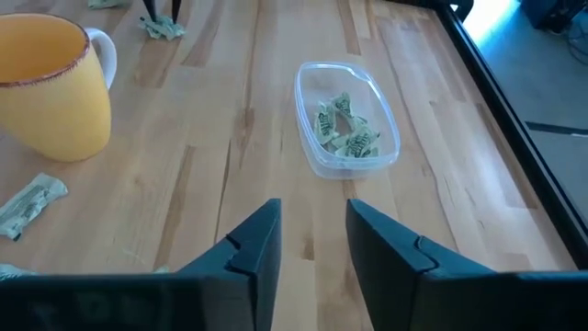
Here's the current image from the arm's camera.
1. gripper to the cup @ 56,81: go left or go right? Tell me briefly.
From the hand's current position, the cup @ 56,81 is to the left.
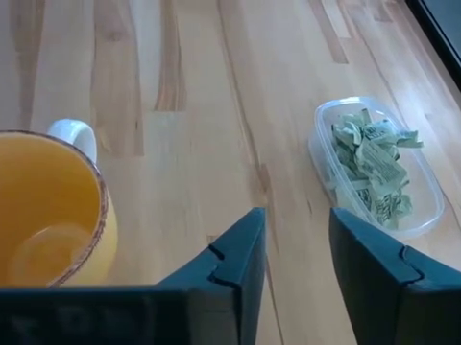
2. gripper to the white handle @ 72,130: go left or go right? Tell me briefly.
From the hand's current position, the white handle @ 72,130 is to the left.
